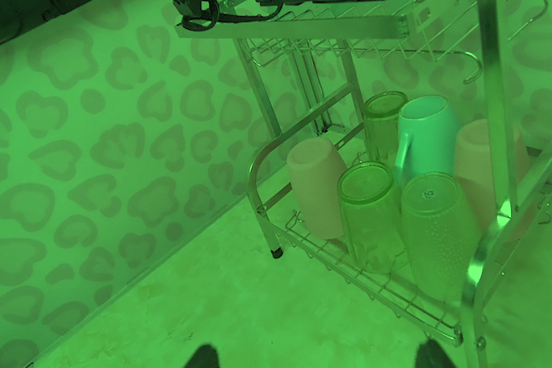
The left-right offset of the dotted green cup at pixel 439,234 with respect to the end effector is 4.5 inches right.
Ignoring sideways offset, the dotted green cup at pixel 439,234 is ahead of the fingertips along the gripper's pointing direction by 8.2 inches.
